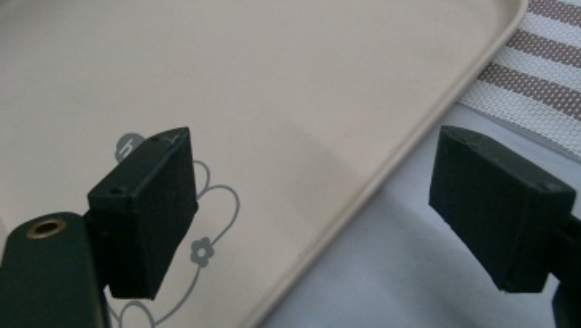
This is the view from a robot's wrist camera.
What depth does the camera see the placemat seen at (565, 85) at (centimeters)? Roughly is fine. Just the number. 14
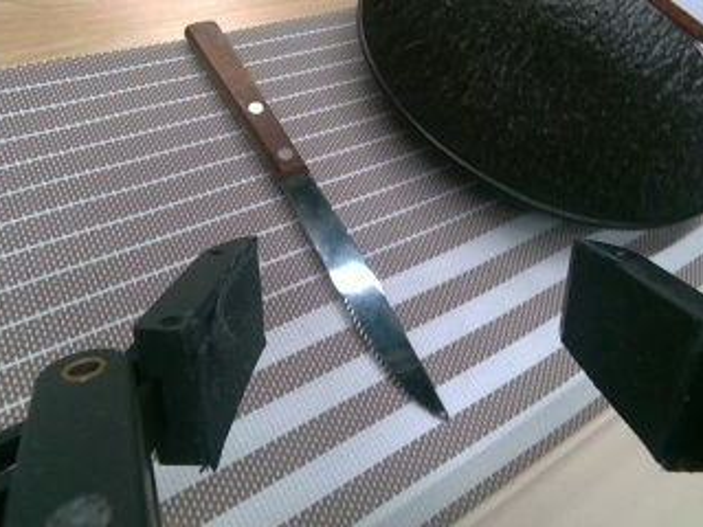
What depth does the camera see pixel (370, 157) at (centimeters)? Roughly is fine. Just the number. 22
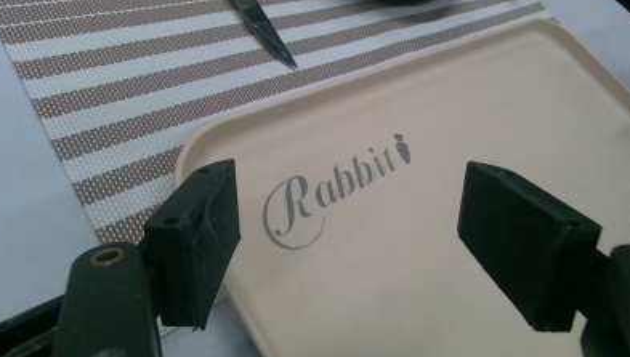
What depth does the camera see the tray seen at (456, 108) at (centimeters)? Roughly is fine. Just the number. 24
